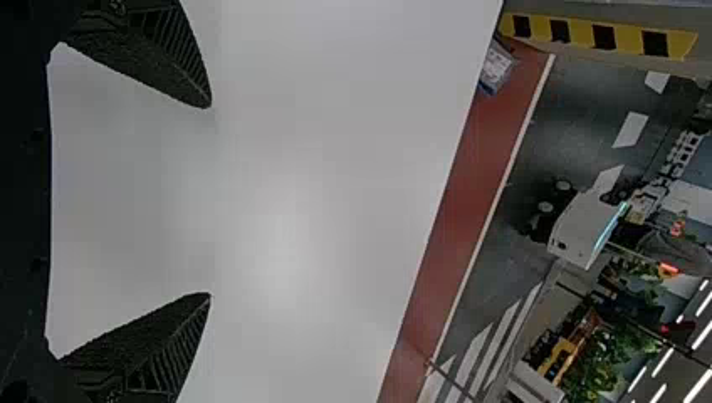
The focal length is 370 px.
I want to know how far the point at <413, 157> is from the camera. (in centimetres) No need to be exact. Reply in plain English.
Answer: The estimated depth of the point at <413, 157> from the camera is 38 centimetres.
For my depth test, please say which of the point at <598, 378> and the point at <172, 264> is the farther object. Reply in plain English.
Answer: Comparing how far the point at <598, 378> and the point at <172, 264> are from the camera, the farther is the point at <598, 378>.
What's nearer the camera in this picture, the point at <514, 348> or the point at <125, 311>? Reply in plain English.
Answer: Between the point at <125, 311> and the point at <514, 348>, the nearer to the camera turns out to be the point at <125, 311>.
